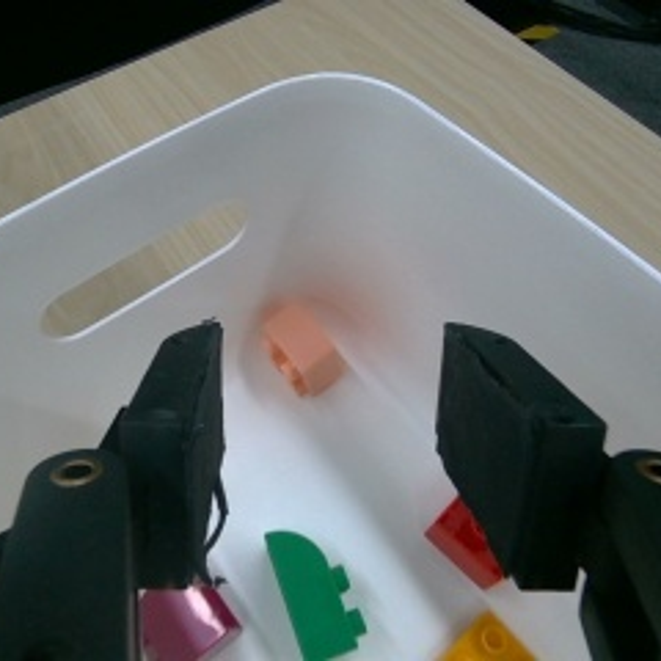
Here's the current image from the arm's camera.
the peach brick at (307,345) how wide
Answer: 2.6 centimetres.
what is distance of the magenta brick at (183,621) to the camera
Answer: 22.1 centimetres.
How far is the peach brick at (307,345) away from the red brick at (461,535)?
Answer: 10.0 centimetres.
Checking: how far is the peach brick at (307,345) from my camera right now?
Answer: 26.8 centimetres.
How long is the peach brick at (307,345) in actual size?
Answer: 4.7 centimetres.
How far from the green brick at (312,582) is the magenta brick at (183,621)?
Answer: 5.0 centimetres.
